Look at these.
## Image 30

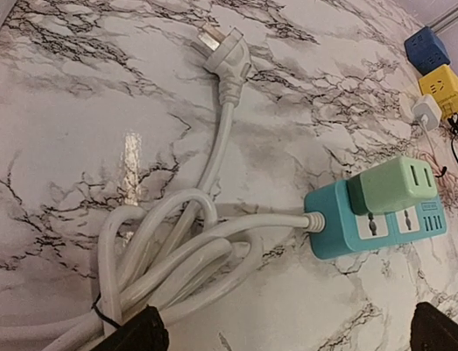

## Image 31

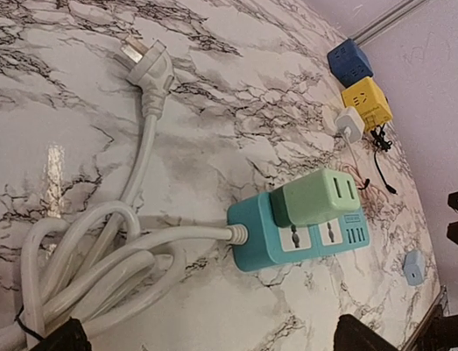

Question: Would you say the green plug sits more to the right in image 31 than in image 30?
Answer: No

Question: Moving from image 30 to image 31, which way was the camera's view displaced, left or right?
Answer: Right

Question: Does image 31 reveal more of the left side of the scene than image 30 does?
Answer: No

